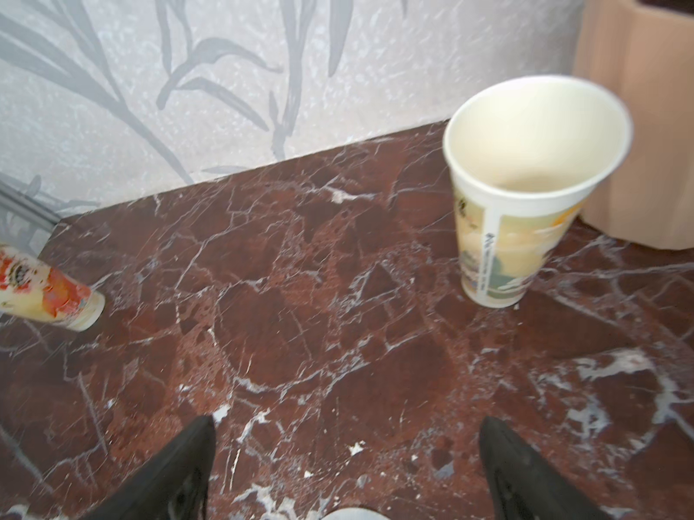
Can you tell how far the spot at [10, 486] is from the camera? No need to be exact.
about 0.36 meters

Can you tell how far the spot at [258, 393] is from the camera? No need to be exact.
about 0.32 meters

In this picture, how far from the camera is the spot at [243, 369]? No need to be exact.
about 0.34 meters

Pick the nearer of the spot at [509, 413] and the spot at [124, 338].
the spot at [509, 413]

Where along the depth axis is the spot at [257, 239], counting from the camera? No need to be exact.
about 0.44 meters

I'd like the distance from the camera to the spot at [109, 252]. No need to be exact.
about 0.54 meters

